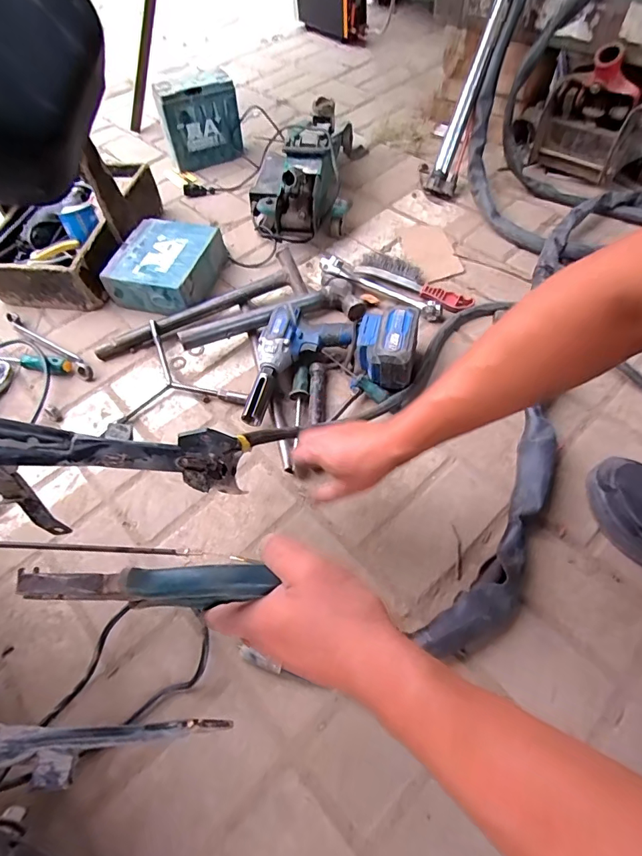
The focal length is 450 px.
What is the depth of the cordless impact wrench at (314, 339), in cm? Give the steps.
Opposite edges: (257, 365), (413, 365)
True size across the view ≈ 23.4 cm
Apparent size = 413 − 257 = 156 px
Depth = focal length × true size / apparent size = 450 × 23.4 / 156 = 67.5 cm
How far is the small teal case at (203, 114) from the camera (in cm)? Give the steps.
Opposite edges: (187, 68), (215, 165)
True size across the view ≈ 24.5 cm
Apparent size = √((215 − 187)² + (165 − 68)²) = 101 px
Depth = focal length × true size / apparent size = 450 × 24.5 / 101 = 109.2 cm
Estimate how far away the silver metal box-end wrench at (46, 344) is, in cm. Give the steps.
Opposite edges: (5, 314), (93, 376)
True size across the view ≈ 19.4 cm
Apparent size = √((93 − 5)² + (376 − 314)²) = 108 px
Depth = focal length × true size / apparent size = 450 × 19.4 / 108 = 80.8 cm
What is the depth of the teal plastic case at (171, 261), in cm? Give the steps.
Opposite edges: (103, 268), (224, 268)
True size across the view ≈ 22.9 cm
Apparent size = 224 − 103 = 121 px
Depth = focal length × true size / apparent size = 450 × 22.9 / 121 = 85.2 cm
